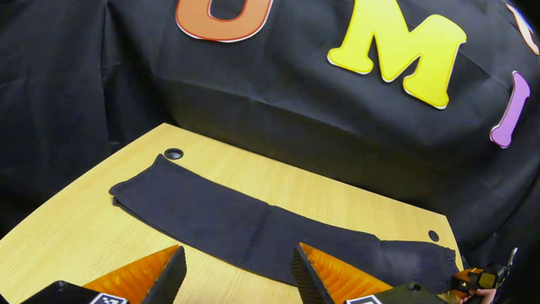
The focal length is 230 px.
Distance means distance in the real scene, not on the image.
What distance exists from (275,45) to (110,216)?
0.587m

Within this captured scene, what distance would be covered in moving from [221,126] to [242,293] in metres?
0.526

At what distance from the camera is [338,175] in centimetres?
67.0

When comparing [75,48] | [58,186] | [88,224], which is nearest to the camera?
[88,224]

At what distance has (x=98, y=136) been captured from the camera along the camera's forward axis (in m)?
0.669

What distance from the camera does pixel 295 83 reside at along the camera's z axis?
1.808ft

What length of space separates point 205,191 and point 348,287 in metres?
0.436

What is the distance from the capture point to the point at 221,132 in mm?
684

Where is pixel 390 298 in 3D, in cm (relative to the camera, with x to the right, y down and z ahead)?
(5.4, 6.9, 6.6)

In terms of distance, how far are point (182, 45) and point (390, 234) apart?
84.0 cm

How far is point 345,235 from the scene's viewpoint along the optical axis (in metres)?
0.459

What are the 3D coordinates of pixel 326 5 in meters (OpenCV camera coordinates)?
(0.153, -0.410, 0.432)

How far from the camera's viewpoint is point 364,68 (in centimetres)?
48.8

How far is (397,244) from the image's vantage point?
452 mm

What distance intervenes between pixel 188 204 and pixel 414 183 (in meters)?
0.659

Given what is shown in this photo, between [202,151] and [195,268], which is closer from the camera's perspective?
[195,268]

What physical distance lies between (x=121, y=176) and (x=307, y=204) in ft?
1.544

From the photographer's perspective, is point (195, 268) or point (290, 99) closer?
point (195, 268)

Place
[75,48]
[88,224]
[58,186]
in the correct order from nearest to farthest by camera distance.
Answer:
[88,224] → [75,48] → [58,186]

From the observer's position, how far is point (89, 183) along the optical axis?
1.264 ft

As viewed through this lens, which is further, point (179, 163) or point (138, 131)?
point (138, 131)

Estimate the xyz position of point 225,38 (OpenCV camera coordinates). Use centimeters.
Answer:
(-11.2, -35.3, 52.7)

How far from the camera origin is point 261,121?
2.060 feet
